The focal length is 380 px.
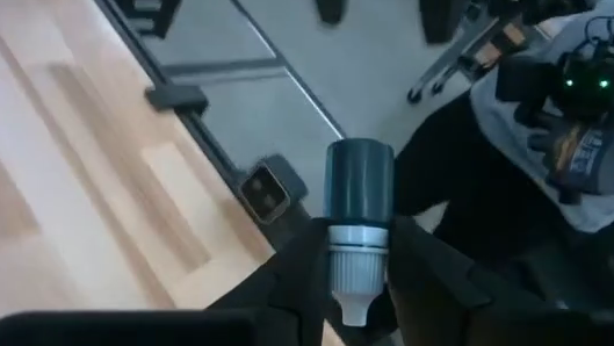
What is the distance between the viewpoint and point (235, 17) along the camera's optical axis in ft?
7.023

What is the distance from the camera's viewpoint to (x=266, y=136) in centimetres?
170.0

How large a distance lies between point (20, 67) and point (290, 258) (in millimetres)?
334

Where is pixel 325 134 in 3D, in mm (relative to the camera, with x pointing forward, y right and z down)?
(1970, 100, -204)

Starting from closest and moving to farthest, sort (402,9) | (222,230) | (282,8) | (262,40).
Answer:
(222,230) < (262,40) < (282,8) < (402,9)

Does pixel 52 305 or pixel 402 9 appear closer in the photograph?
pixel 52 305

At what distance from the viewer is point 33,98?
296 mm

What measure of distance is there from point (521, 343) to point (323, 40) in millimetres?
2749

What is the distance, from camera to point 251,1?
2.376 metres

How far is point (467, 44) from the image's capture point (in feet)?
9.636

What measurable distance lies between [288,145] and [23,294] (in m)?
1.536

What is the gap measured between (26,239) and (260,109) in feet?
5.217

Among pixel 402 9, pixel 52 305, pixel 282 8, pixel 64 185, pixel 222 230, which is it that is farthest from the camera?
pixel 402 9

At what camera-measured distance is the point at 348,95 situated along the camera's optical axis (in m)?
2.346

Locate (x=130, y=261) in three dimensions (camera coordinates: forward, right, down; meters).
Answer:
(0.264, -0.121, 0.061)

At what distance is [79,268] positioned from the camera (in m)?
0.246

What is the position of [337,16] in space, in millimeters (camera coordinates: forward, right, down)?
(112, 9, -47)

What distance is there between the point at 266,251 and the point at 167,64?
4.919 feet

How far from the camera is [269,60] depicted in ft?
6.840

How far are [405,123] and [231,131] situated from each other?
140.9cm

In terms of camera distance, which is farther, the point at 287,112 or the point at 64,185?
the point at 287,112

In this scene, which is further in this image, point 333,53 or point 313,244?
point 333,53

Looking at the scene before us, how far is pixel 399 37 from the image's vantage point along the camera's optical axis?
3.564 m
